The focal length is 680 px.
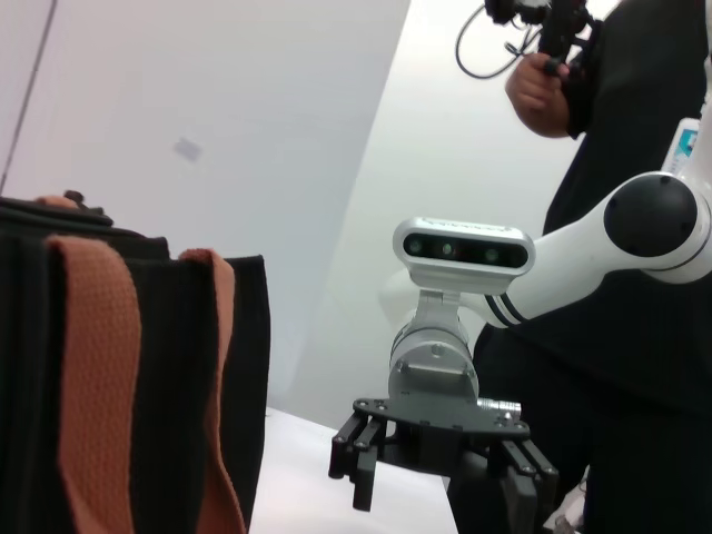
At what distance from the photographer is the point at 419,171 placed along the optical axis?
1831 mm

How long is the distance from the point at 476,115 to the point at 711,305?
1.132 m

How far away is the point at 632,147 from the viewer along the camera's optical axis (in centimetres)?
81.3

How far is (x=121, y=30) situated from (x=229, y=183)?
8.47 inches

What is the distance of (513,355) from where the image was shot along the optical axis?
3.002 feet

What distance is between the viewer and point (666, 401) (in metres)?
0.783

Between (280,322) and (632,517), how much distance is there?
19.46 inches

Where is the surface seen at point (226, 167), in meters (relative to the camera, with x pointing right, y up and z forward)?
(-0.153, 0.129, 0.850)

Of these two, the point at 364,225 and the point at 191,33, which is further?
the point at 364,225

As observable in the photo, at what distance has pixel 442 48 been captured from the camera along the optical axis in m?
1.761

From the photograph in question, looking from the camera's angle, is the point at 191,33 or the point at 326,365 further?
the point at 326,365

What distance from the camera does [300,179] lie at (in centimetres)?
86.4

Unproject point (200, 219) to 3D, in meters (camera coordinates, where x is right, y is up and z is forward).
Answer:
(-0.187, 0.064, 0.860)

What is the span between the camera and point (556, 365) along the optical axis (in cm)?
87.0

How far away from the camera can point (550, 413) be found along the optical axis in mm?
880

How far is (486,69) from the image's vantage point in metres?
1.783

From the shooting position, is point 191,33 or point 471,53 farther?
point 471,53

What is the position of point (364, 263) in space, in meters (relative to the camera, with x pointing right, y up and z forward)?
(0.044, 0.019, 1.890)

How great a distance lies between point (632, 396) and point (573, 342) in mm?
91

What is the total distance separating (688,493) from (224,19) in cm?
77.9

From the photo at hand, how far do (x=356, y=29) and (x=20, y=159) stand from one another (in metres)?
0.437
